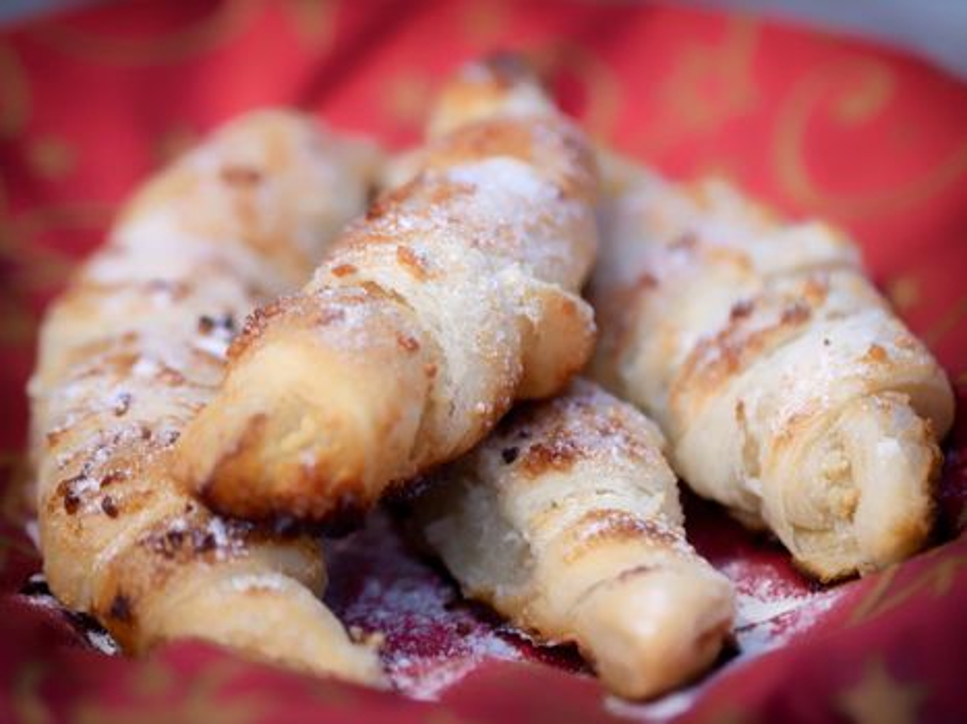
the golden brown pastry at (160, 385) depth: 32.2 centimetres
